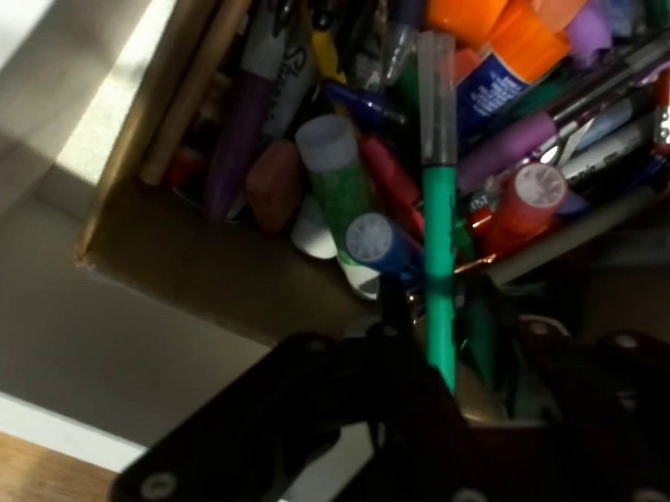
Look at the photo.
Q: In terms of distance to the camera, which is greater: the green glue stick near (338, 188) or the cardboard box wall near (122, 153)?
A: the green glue stick
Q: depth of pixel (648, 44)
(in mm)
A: about 172 mm
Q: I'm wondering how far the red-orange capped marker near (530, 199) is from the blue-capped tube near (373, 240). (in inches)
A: about 2.2 in
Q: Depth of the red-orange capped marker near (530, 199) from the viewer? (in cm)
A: about 17.4 cm
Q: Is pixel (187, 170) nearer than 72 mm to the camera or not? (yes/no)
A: no
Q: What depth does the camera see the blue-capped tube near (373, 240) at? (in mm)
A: about 166 mm
